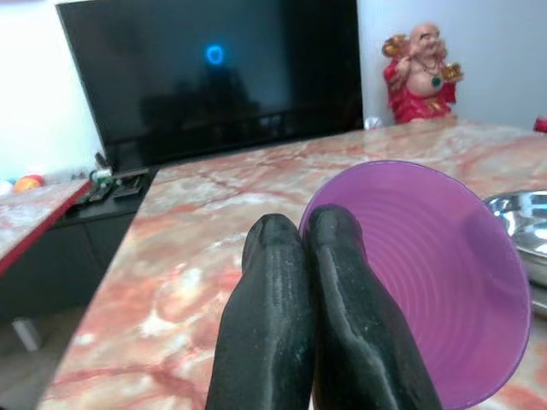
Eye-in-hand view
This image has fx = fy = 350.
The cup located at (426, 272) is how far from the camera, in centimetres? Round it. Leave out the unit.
13
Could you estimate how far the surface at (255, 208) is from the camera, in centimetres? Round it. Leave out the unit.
57
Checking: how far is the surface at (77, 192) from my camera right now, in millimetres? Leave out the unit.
818
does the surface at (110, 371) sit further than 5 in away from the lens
Yes.
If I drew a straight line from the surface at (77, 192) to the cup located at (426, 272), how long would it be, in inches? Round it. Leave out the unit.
35
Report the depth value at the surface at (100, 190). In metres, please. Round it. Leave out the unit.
1.34
